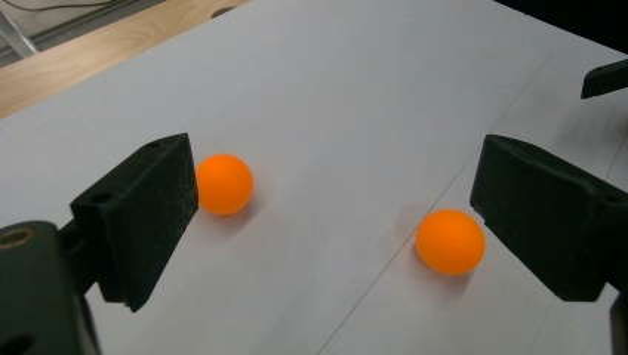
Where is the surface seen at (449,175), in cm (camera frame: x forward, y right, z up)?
(25.5, 10.8, 0.2)

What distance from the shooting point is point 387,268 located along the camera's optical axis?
20.9cm

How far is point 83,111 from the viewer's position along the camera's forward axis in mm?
267

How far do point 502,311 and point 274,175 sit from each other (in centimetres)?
17.6

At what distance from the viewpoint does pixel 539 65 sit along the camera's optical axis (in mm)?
345

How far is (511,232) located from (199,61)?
1.005ft

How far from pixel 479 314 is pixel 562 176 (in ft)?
0.529

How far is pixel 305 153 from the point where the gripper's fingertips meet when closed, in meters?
0.149

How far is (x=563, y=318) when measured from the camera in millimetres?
199

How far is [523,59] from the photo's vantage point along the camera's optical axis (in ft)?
1.145

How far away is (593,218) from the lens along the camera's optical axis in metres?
0.062

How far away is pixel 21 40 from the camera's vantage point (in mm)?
1281

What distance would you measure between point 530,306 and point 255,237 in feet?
0.597

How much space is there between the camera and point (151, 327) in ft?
0.591

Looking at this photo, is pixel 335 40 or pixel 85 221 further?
pixel 335 40

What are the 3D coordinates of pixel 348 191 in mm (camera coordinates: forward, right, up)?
(239, 26, -10)

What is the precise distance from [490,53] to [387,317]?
310 mm

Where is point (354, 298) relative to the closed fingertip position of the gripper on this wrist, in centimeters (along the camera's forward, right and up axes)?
(8.9, 2.0, -7.9)

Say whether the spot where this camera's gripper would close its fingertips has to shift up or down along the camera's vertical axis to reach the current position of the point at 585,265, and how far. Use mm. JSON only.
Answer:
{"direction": "down", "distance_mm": 23}

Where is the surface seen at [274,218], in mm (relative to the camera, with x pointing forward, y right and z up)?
(223, -27, -28)

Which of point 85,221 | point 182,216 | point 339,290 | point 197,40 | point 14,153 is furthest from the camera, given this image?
point 197,40

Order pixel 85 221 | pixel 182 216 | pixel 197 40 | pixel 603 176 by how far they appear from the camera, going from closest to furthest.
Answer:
pixel 85 221 → pixel 182 216 → pixel 603 176 → pixel 197 40

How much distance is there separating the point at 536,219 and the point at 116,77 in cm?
33.4

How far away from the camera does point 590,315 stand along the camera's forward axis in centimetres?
20.1

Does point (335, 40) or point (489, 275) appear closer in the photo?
point (489, 275)

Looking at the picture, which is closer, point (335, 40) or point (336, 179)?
point (336, 179)

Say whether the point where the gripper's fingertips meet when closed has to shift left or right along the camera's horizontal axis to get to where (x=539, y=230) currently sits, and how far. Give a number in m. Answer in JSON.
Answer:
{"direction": "right", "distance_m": 0.048}
